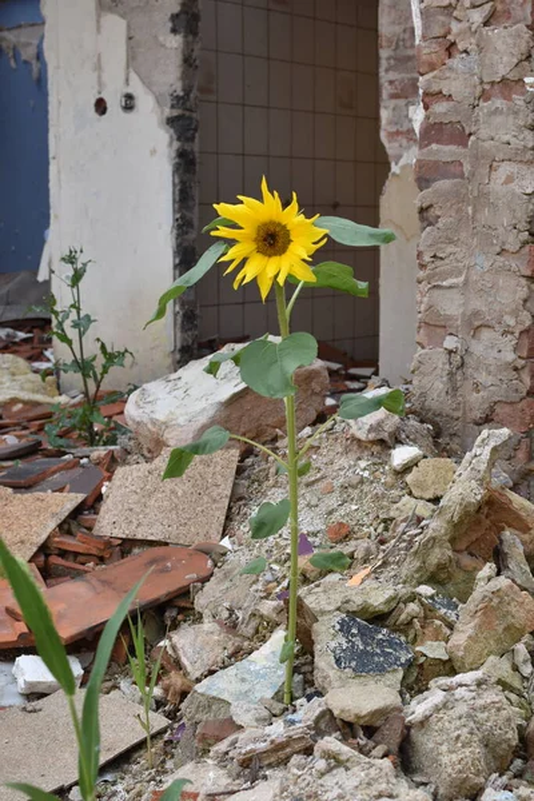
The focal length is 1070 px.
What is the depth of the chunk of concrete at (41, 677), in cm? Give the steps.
Edges: (12, 674), (83, 674)
True size ≈ 20.4 cm
Size in pixels = 83 − 12 = 71 px
Distance from the camera = focal length × true size / size in pixels = 1070 × 20.4 / 71 = 307.4 cm
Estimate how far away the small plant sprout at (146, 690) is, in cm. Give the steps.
Edges: (144, 627), (148, 761)
True size ≈ 32.9 cm
Size in pixels = √((148 − 144)² + (761 − 627)²) = 134 px
Distance from the camera = focal length × true size / size in pixels = 1070 × 32.9 / 134 = 262.7 cm
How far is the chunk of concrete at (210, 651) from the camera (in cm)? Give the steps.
Edges: (184, 672), (242, 638)
True size ≈ 19.4 cm
Size in pixels = √((242 − 184)² + (672 − 638)²) = 67 px
Distance from the camera = focal length × true size / size in pixels = 1070 × 19.4 / 67 = 309.8 cm
